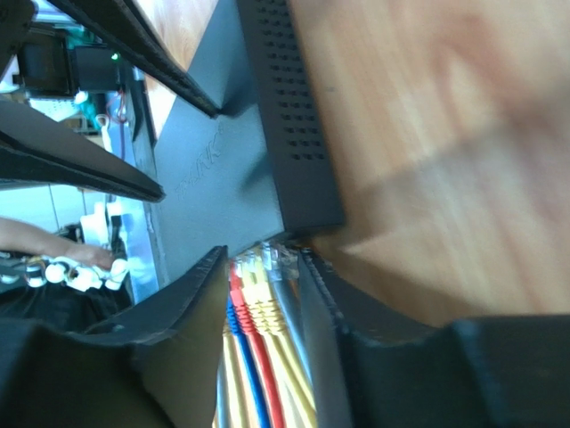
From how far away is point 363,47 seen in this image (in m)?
0.121

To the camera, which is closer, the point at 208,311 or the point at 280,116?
the point at 208,311

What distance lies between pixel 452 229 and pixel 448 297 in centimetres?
1.9

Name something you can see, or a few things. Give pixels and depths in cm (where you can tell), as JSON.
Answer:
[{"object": "clear plug", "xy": [281, 260]}, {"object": "switch", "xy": [232, 170], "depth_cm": 15.4}]

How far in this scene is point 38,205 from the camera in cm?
395.7

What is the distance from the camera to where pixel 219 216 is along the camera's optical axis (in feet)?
0.557

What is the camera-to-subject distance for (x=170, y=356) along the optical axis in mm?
64

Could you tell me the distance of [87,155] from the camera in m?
0.139

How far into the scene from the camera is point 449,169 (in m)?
0.101

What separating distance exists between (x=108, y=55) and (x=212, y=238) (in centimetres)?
43.8

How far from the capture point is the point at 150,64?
0.126m

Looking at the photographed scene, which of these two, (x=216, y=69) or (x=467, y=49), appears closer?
(x=467, y=49)

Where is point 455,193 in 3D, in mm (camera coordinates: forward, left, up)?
(100, -44, 5)

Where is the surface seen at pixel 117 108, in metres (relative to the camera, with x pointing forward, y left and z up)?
(0.710, 0.318, 0.200)

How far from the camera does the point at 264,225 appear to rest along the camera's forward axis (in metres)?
0.136

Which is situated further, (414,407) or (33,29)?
(33,29)

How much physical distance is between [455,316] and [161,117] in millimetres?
361

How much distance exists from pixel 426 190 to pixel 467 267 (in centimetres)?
2.3
